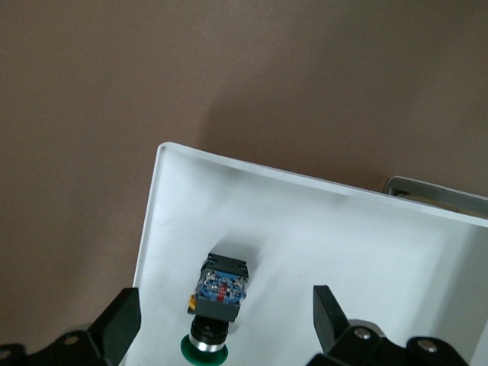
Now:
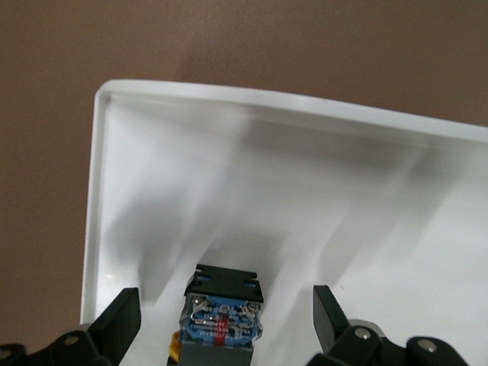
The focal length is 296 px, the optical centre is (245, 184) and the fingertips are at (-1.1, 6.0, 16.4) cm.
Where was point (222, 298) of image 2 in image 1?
[224, 273]
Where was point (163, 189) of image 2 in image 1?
[193, 206]
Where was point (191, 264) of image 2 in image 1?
[206, 252]
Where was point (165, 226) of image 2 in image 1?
[192, 228]
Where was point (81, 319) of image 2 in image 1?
[134, 282]
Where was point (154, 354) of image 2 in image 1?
[176, 309]
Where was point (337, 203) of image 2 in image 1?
[301, 221]
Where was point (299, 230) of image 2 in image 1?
[275, 237]
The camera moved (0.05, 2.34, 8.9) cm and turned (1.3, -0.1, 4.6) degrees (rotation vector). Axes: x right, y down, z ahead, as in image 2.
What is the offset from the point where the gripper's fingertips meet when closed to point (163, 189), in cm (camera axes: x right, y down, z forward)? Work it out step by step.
Match in image 1: (193, 206)
Lens distortion: small
With the camera's turn undone = (193, 206) rotated by (-1.3, 0.1, -4.6) degrees = (196, 217)
Parallax in x = 196 − 163 = 33 px
Pixels from centre = 196 − 245 = -49 px
Depth = (focal length × move right − pixels from centre × move ahead) / parallax = (296 × 0.05 − (-49) × 8.9) / 33 = (14.8 − (-436.1)) / 33 = 450.9 / 33 = 13.7 cm
Right of the camera = (x − centre x) × depth / focal length = (163 − 245) × 13.7 / 296 = -3.8 cm
Down from the camera = (y − centre y) × depth / focal length = (189 − 184) × 13.7 / 296 = 0.2 cm
Offset = (right, down, depth) − fingertips = (-3.8, 0.2, 13.7) − (-1.1, 6.0, 16.4) = (-2.7, -5.8, -2.7) cm
Would the fingertips close on that exact spot? no
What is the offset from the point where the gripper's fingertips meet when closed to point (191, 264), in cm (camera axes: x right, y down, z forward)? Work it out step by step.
Match in image 1: (206, 252)
Lens distortion: small
With the camera's turn undone = (206, 252) rotated by (-1.3, 0.1, -4.6) degrees = (212, 262)
Parallax in x = 212 − 191 = 21 px
Pixels from centre = 212 − 245 = -33 px
Depth = (focal length × move right − pixels from centre × move ahead) / parallax = (296 × 0.05 − (-33) × 8.9) / 21 = (14.8 − (-293.7)) / 21 = 308.5 / 21 = 14.7 cm
Right of the camera = (x − centre x) × depth / focal length = (191 − 245) × 14.7 / 296 = -2.7 cm
Down from the camera = (y − centre y) × depth / focal length = (264 − 184) × 14.7 / 296 = 4.0 cm
Offset = (right, down, depth) − fingertips = (-2.7, 4.0, 14.7) − (-1.1, 6.0, 16.4) = (-1.6, -2.0, -1.7) cm
Would the fingertips close on that exact spot? no
